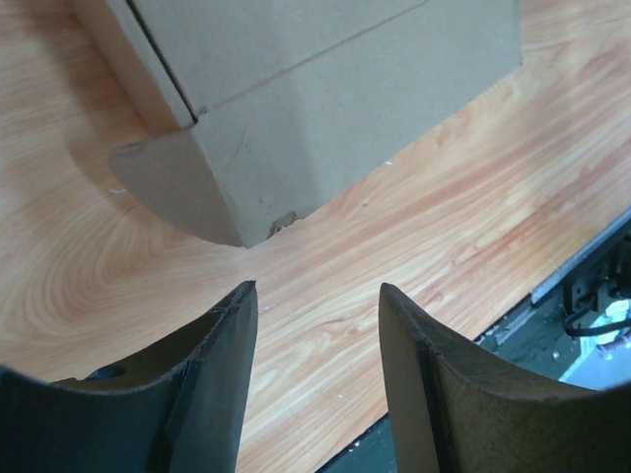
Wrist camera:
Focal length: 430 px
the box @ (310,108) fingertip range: 6cm
